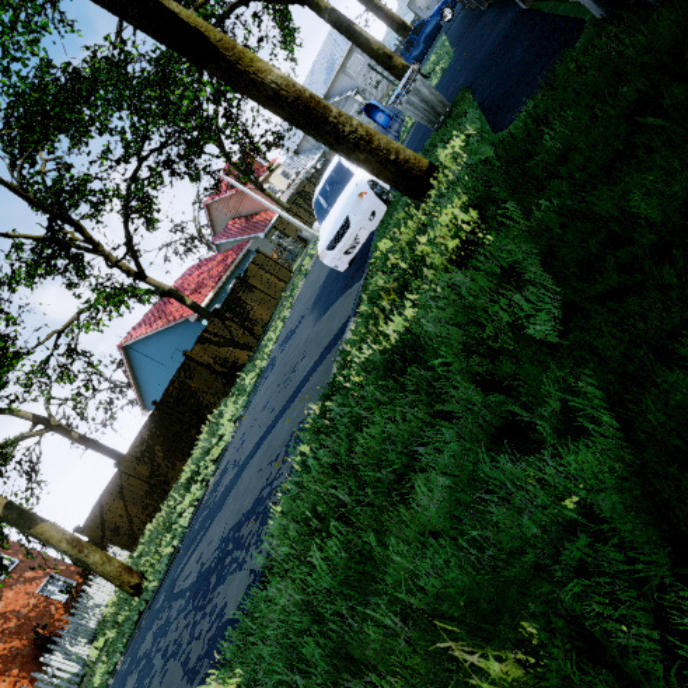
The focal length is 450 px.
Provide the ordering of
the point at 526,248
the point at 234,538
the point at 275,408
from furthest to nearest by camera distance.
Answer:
the point at 275,408, the point at 234,538, the point at 526,248

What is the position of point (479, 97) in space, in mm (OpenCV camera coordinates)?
(1929, -3501, 6232)

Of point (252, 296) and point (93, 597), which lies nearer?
point (93, 597)

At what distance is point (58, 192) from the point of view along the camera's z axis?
59.8 ft

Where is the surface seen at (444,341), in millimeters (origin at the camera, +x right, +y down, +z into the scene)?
(631, -19, 2787)

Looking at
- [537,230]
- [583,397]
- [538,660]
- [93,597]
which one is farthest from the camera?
[93,597]

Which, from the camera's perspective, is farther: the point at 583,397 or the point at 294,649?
the point at 294,649

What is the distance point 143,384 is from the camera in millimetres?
31764

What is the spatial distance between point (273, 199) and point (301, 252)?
755 centimetres

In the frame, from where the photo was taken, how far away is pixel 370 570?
2163 mm

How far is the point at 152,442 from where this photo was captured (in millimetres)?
19210

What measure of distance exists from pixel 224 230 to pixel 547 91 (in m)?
39.2

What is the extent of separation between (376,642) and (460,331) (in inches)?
67.0

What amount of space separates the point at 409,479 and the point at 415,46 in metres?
25.6

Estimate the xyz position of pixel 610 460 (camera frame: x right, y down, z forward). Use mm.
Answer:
(813, 354, 1359)

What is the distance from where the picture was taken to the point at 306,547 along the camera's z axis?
3.46 metres

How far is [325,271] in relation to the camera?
43.3 ft

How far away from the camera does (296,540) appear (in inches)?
143

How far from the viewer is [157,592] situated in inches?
383

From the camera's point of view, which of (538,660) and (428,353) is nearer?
(538,660)

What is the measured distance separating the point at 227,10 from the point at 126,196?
326 inches

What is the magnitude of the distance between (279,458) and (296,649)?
10.8 feet

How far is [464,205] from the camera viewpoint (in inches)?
150
